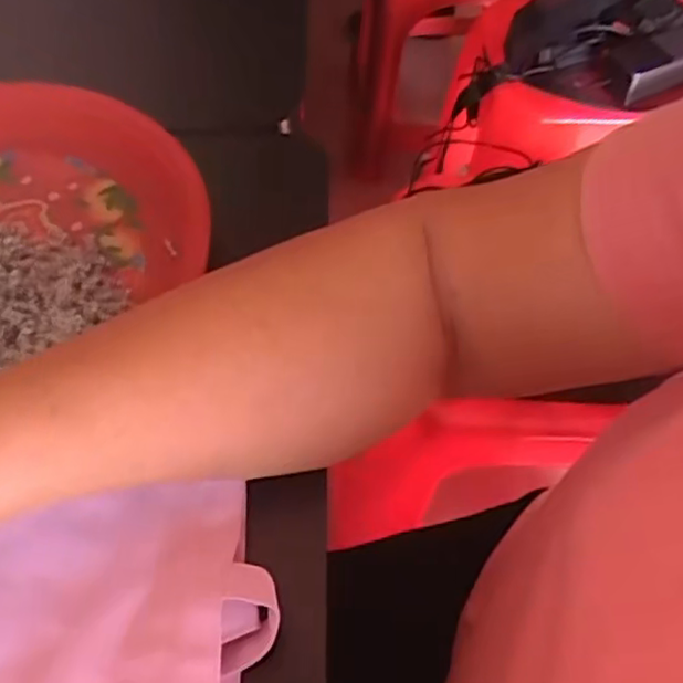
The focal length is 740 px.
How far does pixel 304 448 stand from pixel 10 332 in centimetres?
15.4

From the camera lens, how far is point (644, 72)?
0.844 metres

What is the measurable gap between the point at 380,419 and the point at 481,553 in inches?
10.62

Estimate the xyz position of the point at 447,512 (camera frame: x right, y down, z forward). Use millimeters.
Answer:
(101, 163, 730)

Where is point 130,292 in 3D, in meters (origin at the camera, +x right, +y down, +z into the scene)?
(-0.106, -0.025, 0.366)

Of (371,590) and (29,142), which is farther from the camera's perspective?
(371,590)

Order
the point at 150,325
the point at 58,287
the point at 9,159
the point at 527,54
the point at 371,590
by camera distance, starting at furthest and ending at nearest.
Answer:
the point at 527,54 > the point at 371,590 > the point at 9,159 > the point at 58,287 > the point at 150,325

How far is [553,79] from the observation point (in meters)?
0.886

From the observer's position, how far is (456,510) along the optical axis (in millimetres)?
727

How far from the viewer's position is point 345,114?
1.299 metres

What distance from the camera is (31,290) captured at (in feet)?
1.172

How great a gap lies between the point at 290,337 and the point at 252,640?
4.36 inches

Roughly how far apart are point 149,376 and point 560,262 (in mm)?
154

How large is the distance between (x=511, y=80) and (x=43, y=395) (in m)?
0.800

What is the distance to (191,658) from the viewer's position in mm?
262

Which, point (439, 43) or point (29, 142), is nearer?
point (29, 142)

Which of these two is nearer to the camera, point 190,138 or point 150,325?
point 150,325

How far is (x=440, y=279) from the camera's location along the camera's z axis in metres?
0.299

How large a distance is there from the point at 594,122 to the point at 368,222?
67.3 cm

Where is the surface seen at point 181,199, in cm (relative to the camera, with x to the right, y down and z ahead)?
(-8.4, -7.5, 38.3)

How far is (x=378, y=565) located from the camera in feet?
1.770

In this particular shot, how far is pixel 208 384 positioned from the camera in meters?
0.266

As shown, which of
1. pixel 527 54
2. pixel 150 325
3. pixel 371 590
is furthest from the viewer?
pixel 527 54
